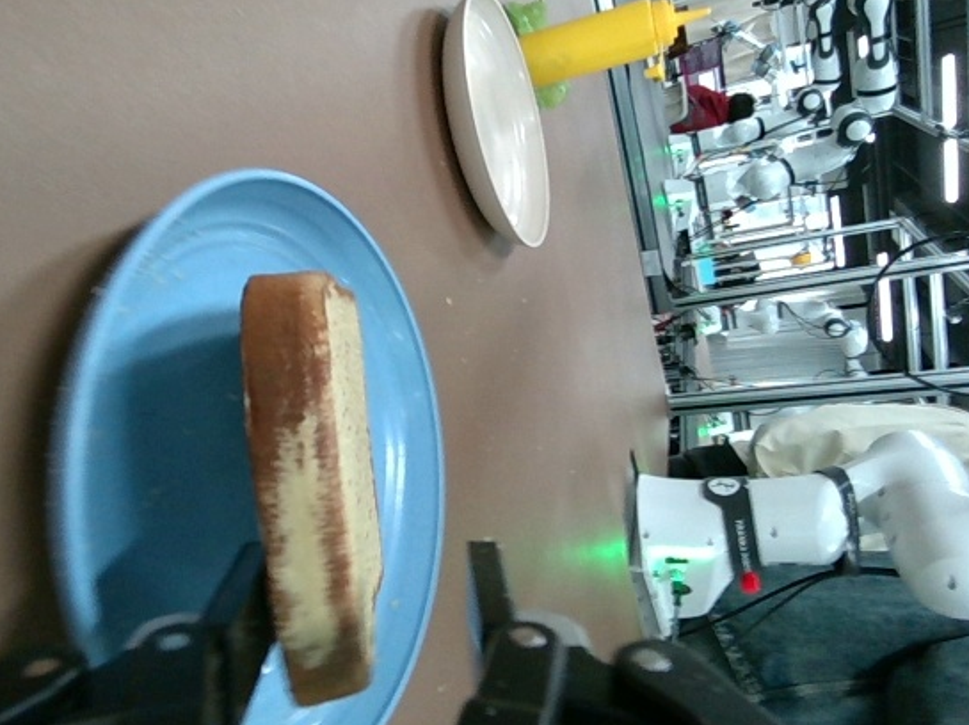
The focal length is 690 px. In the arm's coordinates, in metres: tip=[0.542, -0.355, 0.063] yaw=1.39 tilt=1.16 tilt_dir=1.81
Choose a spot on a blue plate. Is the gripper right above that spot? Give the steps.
Blue plate: at (162, 416)
Where the gripper would land: (163, 573)
Gap right in the picture ≈ -0.005 m
Gap up in the picture ≈ 0.044 m
Picture right, in the arm's axes = (cos(yaw), sin(yaw)) = (cos(1.39), sin(1.39)) = (0.180, 0.984)
Picture up, in the arm's axes = (-sin(yaw), cos(yaw)) = (-0.984, 0.180)
Move = gap right * picture right + gap up * picture up = -0.005 * (0.180, 0.984) + 0.044 * (-0.984, 0.180) = (-0.044, 0.003) m
Goal = tip + move = (0.542, -0.355) + (-0.044, 0.003) = (0.498, -0.352) m
Length of the move = sqrt((-0.044)^2 + 0.003^2) = 0.044 m
Lined up (within 0.02 m)? 0.044 >= 0.02, so no
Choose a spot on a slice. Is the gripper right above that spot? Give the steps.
Slice: at (312, 470)
Where the gripper would land: (163, 573)
Gap right in the picture ≈ -0.035 m (as if seen from straight overhead; perspective puts the point's pixel right of the landing spot)
Gap up in the picture ≈ 0.023 m
Picture right, in the arm's axes = (cos(yaw), sin(yaw)) = (cos(1.39), sin(1.39)) = (0.180, 0.984)
Picture up, in the arm's axes = (-sin(yaw), cos(yaw)) = (-0.984, 0.180)
Move = gap right * picture right + gap up * picture up = -0.035 * (0.180, 0.984) + 0.023 * (-0.984, 0.180) = (-0.029, -0.030) m
Goal = tip + move = (0.542, -0.355) + (-0.029, -0.030) = (0.513, -0.385) m
Length of the move = sqrt((-0.029)^2 + (-0.030)^2) = 0.042 m
Lined up (within 0.02 m)? 0.042 >= 0.02, so no
